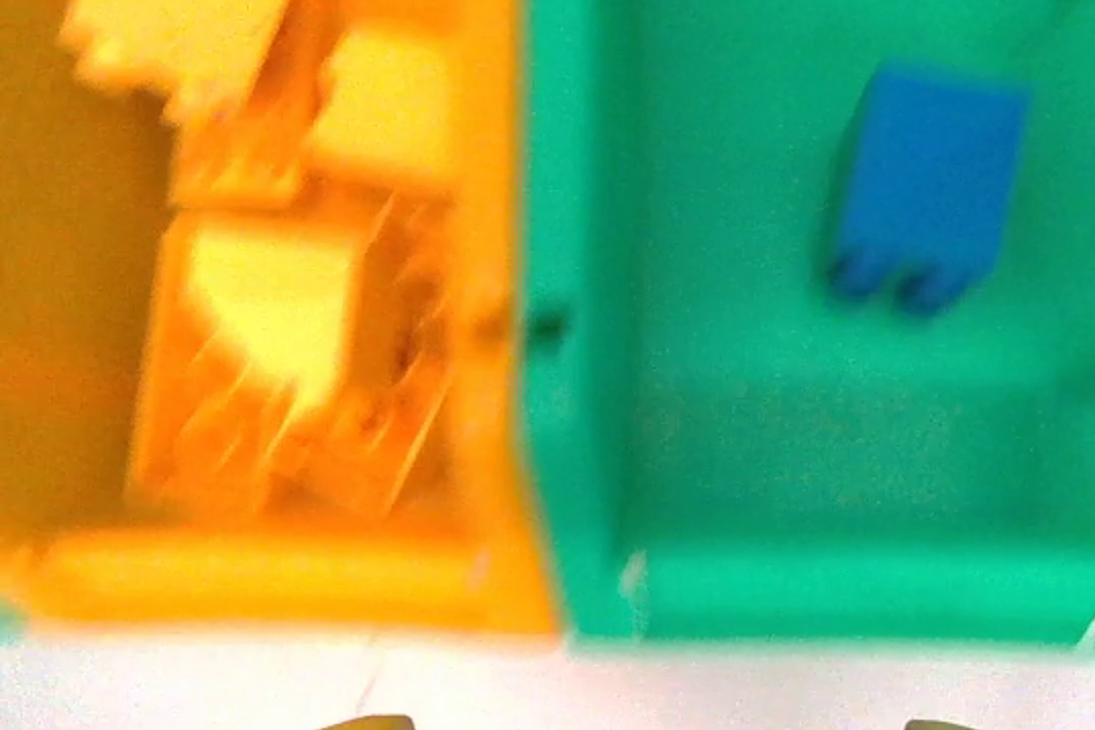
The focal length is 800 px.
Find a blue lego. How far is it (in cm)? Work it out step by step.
Pixel: (926, 200)
Edges: (905, 304), (951, 78)
Size in pixels = √((951 − 905)² + (304 − 78)²) = 231 px
True size ≈ 4.7 cm
Depth = focal length × true size / size in pixels = 800 × 4.7 / 231 = 16.3 cm
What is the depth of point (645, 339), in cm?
19.4
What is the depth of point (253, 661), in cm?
20.6
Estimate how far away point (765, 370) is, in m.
0.193
